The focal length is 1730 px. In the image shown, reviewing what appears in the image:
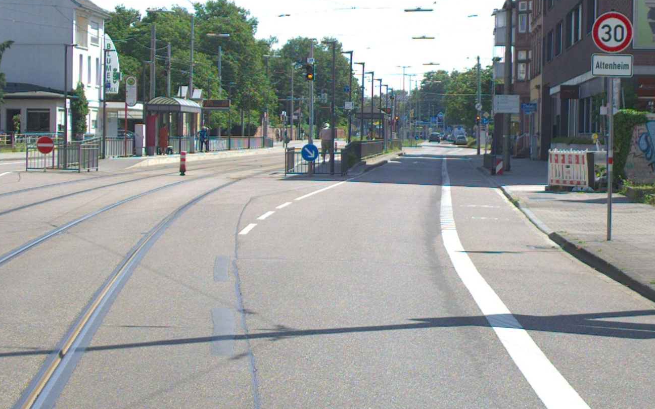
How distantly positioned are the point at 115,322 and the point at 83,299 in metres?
1.99

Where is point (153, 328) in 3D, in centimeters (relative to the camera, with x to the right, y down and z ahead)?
(-133, 95, 1334)

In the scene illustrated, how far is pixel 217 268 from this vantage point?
18872mm

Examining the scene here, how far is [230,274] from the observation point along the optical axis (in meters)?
18.2

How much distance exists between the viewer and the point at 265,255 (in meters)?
21.4

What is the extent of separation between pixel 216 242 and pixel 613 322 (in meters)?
9.44

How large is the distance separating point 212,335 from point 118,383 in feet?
8.44

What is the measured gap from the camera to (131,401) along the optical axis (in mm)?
9731

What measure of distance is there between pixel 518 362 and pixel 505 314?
10.1 ft

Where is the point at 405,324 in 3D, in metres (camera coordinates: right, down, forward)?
(0.62, 0.96, 13.94)

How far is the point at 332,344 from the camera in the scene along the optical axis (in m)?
12.5

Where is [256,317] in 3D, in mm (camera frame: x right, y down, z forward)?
(-588, 927, 14333)

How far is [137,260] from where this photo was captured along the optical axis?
20176 mm

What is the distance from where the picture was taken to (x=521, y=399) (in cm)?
1025

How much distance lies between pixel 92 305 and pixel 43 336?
2.32 meters

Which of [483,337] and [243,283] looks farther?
[243,283]

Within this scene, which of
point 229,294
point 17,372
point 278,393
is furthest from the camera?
point 229,294

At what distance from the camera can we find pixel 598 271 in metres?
20.8

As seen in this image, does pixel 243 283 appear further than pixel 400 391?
Yes

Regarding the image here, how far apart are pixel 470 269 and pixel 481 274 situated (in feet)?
2.44

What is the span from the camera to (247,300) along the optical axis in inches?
614

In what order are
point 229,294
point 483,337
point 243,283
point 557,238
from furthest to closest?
point 557,238 → point 243,283 → point 229,294 → point 483,337
